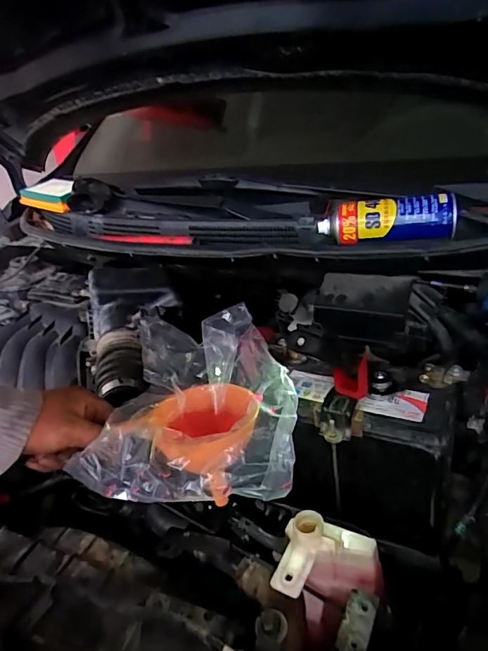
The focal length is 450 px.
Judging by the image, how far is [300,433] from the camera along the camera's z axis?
575mm

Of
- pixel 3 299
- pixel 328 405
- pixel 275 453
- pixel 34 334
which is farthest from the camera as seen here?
pixel 3 299

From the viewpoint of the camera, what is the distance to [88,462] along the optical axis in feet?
1.287

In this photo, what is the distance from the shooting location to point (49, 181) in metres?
1.138

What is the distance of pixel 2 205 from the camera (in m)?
1.188

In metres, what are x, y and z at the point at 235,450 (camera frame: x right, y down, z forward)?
(-0.007, 0.108, 0.386)

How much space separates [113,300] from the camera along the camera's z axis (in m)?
0.692

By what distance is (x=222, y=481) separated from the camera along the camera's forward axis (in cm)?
37.6

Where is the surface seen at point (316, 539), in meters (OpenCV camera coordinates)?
(0.074, 0.217, 0.454)

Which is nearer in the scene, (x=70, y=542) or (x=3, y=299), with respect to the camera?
(x=70, y=542)

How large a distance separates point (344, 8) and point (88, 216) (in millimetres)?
613

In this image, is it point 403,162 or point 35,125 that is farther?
point 35,125

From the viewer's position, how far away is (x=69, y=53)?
2.457ft

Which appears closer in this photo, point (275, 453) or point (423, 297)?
point (275, 453)

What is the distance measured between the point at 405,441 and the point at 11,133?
1037 mm

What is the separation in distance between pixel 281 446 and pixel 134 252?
20.48 inches

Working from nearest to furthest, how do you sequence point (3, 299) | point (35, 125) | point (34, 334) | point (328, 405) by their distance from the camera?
point (328, 405), point (34, 334), point (35, 125), point (3, 299)

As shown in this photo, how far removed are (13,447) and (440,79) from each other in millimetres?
740

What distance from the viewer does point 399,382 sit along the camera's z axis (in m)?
0.574

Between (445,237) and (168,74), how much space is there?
493 millimetres

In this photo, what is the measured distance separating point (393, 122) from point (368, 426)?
2.743 feet

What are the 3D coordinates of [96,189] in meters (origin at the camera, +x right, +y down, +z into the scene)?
(-0.323, -0.299, 0.982)

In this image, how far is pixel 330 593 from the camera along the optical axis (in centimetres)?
46.2
